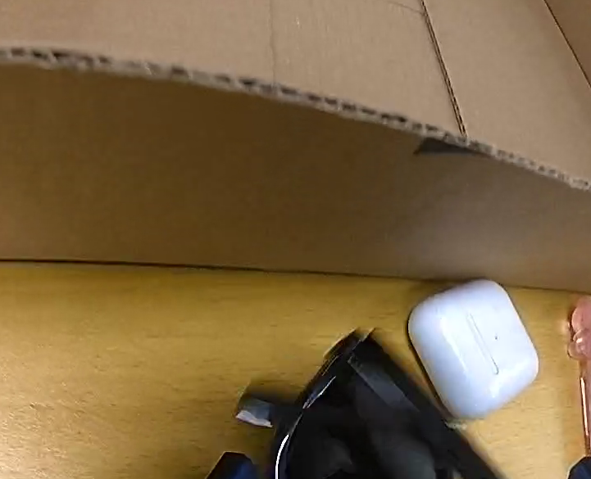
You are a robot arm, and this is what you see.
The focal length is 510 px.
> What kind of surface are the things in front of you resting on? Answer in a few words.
A wooden tabletop
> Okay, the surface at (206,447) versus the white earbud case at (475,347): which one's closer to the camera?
the surface at (206,447)
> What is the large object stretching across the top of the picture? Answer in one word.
Box
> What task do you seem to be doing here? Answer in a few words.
Possibly moving items into a box
